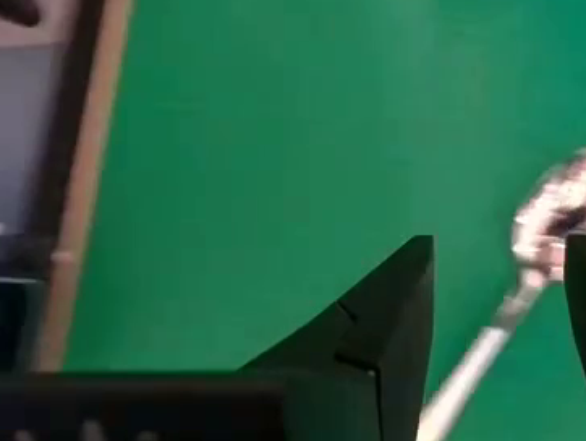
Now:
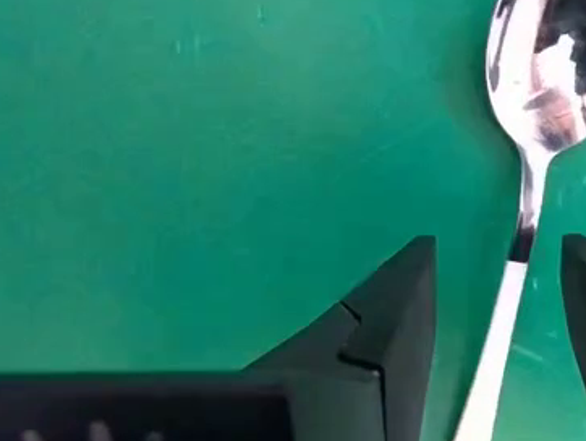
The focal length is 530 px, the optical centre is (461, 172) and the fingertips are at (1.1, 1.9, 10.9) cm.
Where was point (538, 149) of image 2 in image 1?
[532, 272]
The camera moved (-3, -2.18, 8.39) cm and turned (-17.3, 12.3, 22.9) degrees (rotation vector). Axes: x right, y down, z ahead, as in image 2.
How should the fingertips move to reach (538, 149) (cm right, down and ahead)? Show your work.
Match in image 1: (532, 272)
Lens distortion: small
With the camera's turn undone = (532, 272) rotated by (17.3, -12.3, -22.9) degrees = (421, 102)
Disparity in x = 421 - 538 = -117 px
Pixels from centre = 421 - 461 = -40 px
Depth = (focal length × move right - pixels from centre × move ahead) / disparity = (530 × (-3) - (-40) × 8.39) / (-117) = (-1590 - (-335.6)) / (-117) = -1254.4 / (-117) = 10.7 cm
Right of the camera = (x - centre x) × depth / focal length = (538 - 461) × 10.7 / 530 = 1.6 cm
Down from the camera = (y - centre y) × depth / focal length = (149 - 172) × 10.7 / 530 = -0.5 cm
Offset = (right, down, depth) - fingertips = (1.6, -0.5, 10.7) - (1.1, 1.9, 10.9) = (0.5, -2.4, -0.2) cm
Is that point where the fingertips would close? no
